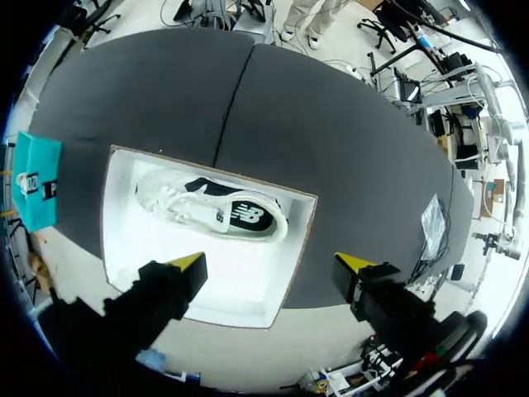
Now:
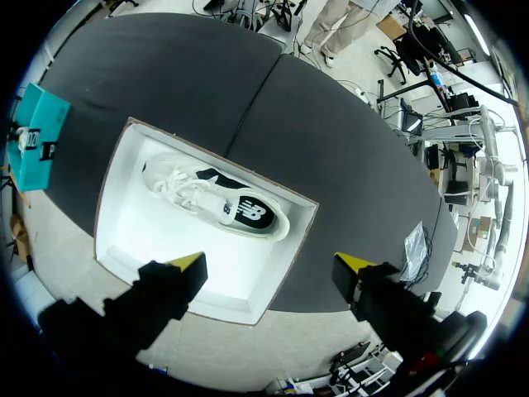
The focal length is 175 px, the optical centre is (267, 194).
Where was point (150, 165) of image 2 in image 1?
[141, 185]
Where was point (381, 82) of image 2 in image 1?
[370, 55]
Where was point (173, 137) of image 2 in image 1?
[154, 156]
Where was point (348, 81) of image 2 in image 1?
[336, 60]
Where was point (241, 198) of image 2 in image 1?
[234, 203]
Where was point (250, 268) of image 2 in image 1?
[258, 270]
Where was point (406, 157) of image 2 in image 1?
[410, 129]
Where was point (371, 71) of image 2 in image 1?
[358, 45]
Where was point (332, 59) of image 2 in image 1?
[316, 41]
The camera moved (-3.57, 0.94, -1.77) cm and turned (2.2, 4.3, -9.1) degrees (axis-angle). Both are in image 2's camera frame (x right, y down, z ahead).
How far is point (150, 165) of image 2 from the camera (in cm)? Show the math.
In image 1: (141, 185)
Lens distortion: too large to triangulate
Estimated depth ≈ 26.3 cm
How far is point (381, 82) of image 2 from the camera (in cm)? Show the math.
In image 1: (370, 55)
Lens distortion: too large to triangulate
Estimated depth ≈ 137.5 cm
